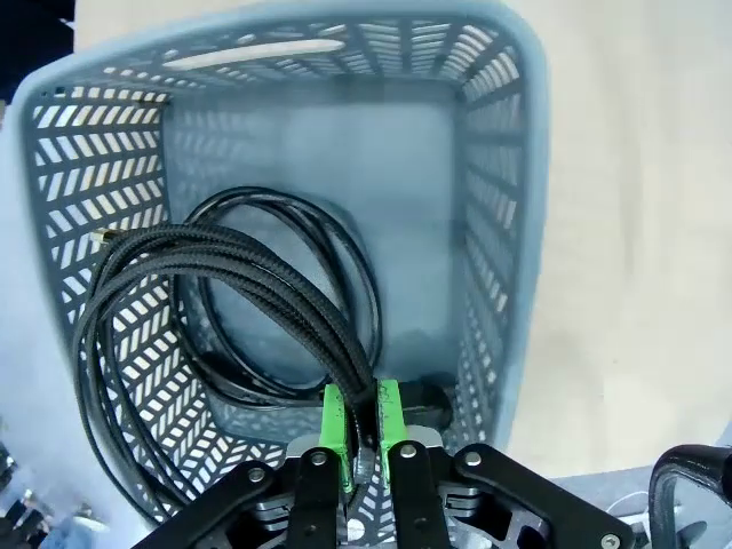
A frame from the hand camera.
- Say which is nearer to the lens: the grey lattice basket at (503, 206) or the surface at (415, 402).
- Should be the grey lattice basket at (503, 206).
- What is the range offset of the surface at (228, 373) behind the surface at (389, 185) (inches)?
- 1.8 in farther.
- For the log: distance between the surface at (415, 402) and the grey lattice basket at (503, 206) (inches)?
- Around 6.0 in, point to point.
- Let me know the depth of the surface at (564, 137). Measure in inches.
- The camera is 8.9 in from the surface at (564, 137).
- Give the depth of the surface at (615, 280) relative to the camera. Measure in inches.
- Maybe 10.0 in.
